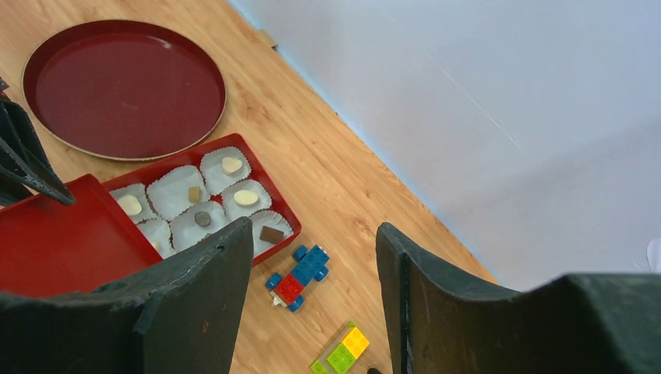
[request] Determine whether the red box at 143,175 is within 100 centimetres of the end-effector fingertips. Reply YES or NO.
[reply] YES
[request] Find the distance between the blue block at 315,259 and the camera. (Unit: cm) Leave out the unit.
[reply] 52.0
